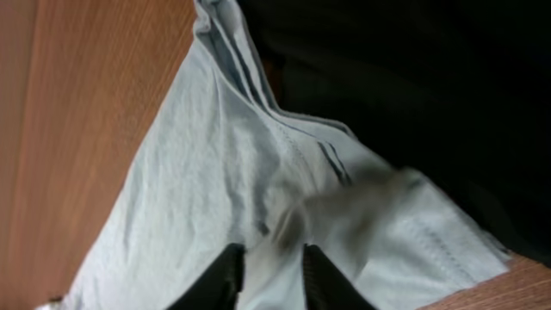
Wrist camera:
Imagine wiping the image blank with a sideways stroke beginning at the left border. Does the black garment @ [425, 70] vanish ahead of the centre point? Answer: no
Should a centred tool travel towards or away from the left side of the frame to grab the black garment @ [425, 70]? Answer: away from
